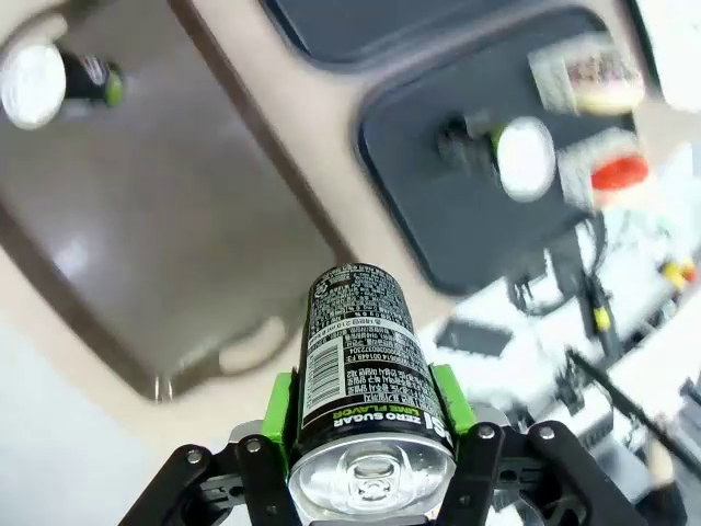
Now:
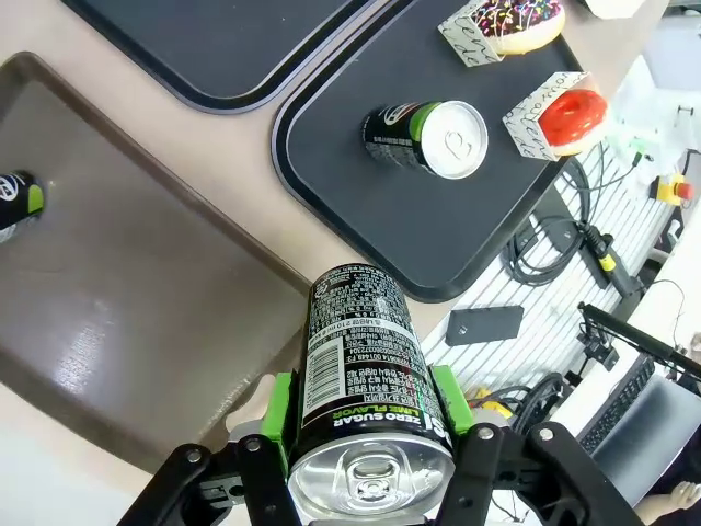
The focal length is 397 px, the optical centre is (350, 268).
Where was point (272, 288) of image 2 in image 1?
[310, 241]
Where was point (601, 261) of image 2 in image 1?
[596, 312]
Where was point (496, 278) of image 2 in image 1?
[498, 297]
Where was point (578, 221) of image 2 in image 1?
[586, 268]
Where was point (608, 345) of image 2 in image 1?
[577, 391]
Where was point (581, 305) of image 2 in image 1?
[567, 346]
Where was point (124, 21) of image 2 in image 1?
out of view
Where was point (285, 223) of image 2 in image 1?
[342, 185]
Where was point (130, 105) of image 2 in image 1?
[236, 32]
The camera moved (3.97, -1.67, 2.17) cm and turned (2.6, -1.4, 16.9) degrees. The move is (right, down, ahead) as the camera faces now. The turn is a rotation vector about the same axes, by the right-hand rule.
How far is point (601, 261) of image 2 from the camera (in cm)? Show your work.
Same point in image 1: (596, 312)
Lens distortion: too large to triangulate
Depth ≈ 67.7 cm
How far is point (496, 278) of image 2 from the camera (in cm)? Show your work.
Same point in image 1: (498, 297)
Lens distortion: too large to triangulate
Depth ≈ 64.0 cm
